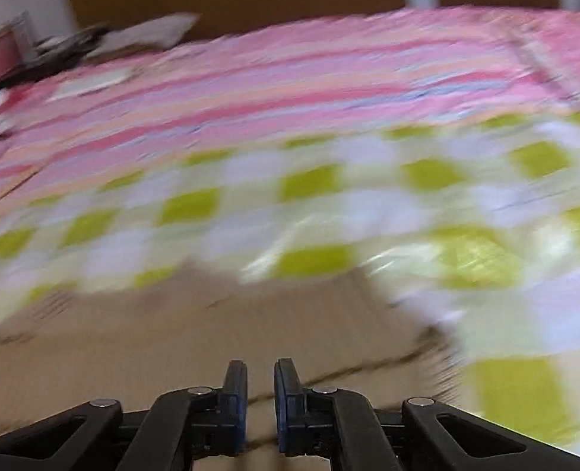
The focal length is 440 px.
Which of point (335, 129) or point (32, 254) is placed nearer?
point (32, 254)

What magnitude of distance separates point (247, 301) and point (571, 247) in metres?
0.227

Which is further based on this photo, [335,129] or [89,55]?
[89,55]

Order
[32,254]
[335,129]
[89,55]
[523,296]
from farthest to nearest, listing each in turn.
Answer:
1. [89,55]
2. [335,129]
3. [32,254]
4. [523,296]

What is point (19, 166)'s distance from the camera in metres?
0.668

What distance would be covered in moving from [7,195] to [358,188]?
53.1cm

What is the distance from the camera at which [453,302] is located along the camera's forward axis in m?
0.255

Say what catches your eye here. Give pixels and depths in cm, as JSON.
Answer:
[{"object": "sweater", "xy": [139, 346], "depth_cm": 25.6}]

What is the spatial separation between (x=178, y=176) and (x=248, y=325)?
0.834ft

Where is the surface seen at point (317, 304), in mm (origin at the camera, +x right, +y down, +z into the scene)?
(16, 40, 254)

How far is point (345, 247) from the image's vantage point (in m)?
0.308

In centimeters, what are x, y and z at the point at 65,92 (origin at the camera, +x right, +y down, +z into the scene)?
(-55.6, -36.9, 96.9)

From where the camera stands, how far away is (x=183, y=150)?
0.513m

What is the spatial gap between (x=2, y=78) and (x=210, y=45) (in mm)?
809

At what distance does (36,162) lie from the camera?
65.5 cm

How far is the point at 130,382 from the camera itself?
23.3 centimetres

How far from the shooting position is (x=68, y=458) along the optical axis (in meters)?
0.058

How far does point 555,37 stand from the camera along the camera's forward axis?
2.329ft
